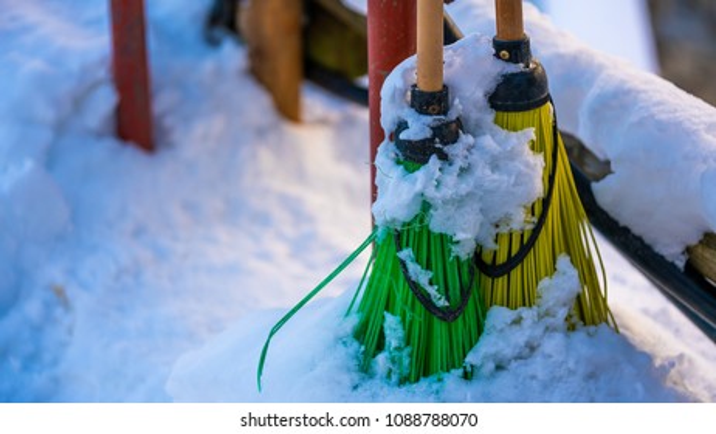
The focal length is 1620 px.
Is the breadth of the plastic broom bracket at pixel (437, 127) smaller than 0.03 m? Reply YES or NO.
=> NO
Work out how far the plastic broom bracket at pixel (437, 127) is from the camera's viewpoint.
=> About 1.68 m
